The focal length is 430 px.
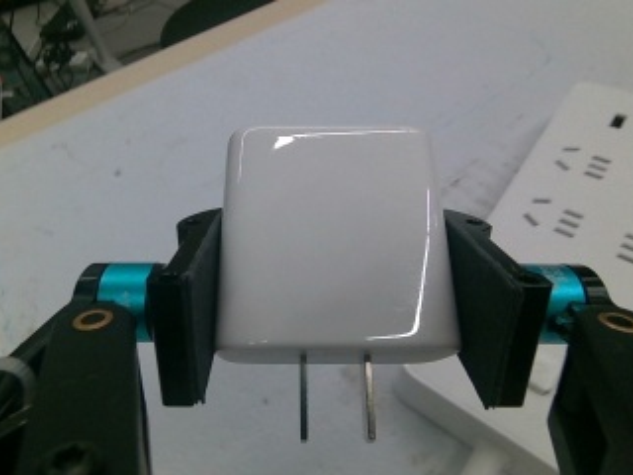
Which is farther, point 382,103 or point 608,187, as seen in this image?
point 382,103

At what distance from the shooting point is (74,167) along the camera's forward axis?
0.973 feet

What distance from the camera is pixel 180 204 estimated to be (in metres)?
0.265

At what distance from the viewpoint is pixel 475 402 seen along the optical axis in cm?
15.5

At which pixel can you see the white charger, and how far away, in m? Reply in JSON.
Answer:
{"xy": [327, 238], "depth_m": 0.080}

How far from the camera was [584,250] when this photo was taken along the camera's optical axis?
0.627ft

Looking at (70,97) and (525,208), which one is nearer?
(525,208)

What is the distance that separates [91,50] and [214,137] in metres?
1.794

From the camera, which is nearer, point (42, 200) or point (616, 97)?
point (616, 97)

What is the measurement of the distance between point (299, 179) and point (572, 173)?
18.6cm

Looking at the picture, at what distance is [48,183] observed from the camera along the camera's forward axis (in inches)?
11.38

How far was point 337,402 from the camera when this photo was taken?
0.188 meters

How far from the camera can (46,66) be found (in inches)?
67.74

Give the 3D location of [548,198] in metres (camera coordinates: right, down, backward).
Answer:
(0.110, -0.018, -0.209)

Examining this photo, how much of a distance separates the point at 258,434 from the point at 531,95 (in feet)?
0.917

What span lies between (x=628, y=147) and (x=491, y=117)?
0.283 ft

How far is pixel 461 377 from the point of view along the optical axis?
16.1 centimetres

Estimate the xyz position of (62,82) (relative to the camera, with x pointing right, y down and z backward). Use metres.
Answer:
(-1.009, -0.617, -1.637)
